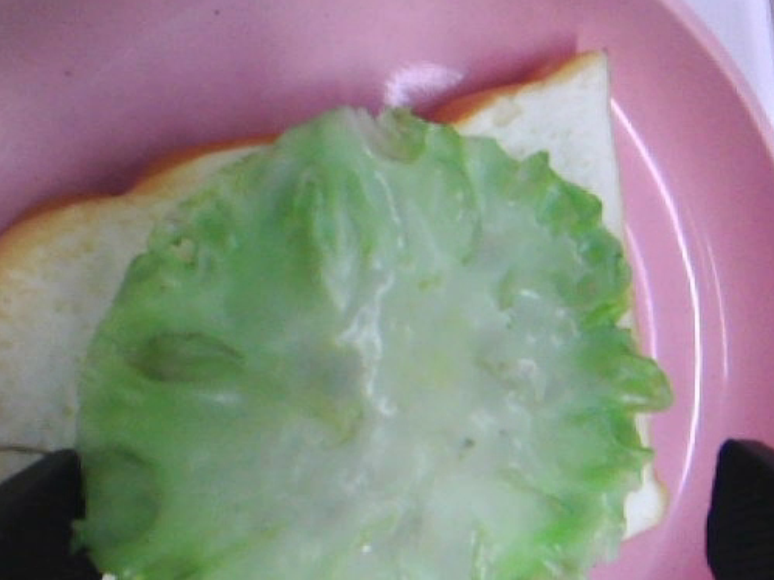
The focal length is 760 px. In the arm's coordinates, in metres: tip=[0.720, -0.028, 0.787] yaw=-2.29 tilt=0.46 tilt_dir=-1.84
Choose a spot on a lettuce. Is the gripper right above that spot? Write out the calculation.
Lettuce: pixel (366, 385)
Where the gripper would land: (364, 459)
Offset right in the image: about 0.001 m
Offset up in the image: about 0.014 m
Image right, in the arm's axes = (cos(yaw), sin(yaw)) = (cos(-2.29), sin(-2.29)) = (-0.659, -0.752)
Image up, in the arm's axes = (-sin(yaw), cos(yaw)) = (0.752, -0.659)
Move = offset right * image right + offset up * image up = 0.001 * (-0.659, -0.752) + 0.014 * (0.752, -0.659) = (0.010, -0.010) m
New position = tip + move = (0.720, -0.028) + (0.010, -0.010) = (0.730, -0.038) m
Length of the move = sqrt(0.010^2 + (-0.010)^2) = 0.014 m
Lined up (within 0.02 m)? 0.014 < 0.02, so yes
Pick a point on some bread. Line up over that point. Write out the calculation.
Bread: pixel (48, 278)
Where the gripper would land: (364, 459)
Offset right in the image: about -0.049 m
Offset up in the image: about 0.034 m
Image right, in the arm's axes = (cos(yaw), sin(yaw)) = (cos(-2.29), sin(-2.29)) = (-0.659, -0.752)
Image up, in the arm's axes = (-sin(yaw), cos(yaw)) = (0.752, -0.659)
Move = offset right * image right + offset up * image up = -0.049 * (-0.659, -0.752) + 0.034 * (0.752, -0.659) = (0.058, 0.014) m
New position = tip + move = (0.720, -0.028) + (0.058, 0.014) = (0.778, -0.014) m
Length of the move = sqrt(0.058^2 + 0.014^2) = 0.060 m
Lined up before moving (within 0.02 m)? 0.060 >= 0.02, so no
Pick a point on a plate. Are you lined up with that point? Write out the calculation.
Plate: pixel (65, 72)
Where the gripper would land: (364, 459)
Offset right in the image: about -0.045 m
Offset up in the image: about 0.066 m
Image right, in the arm's axes = (cos(yaw), sin(yaw)) = (cos(-2.29), sin(-2.29)) = (-0.659, -0.752)
Image up, in the arm's axes = (-sin(yaw), cos(yaw)) = (0.752, -0.659)
Move = offset right * image right + offset up * image up = -0.045 * (-0.659, -0.752) + 0.066 * (0.752, -0.659) = (0.079, -0.010) m
New position = tip + move = (0.720, -0.028) + (0.079, -0.010) = (0.799, -0.038) m
Length of the move = sqrt(0.079^2 + (-0.010)^2) = 0.080 m
Lined up (within 0.02 m)? 0.080 >= 0.02, so no
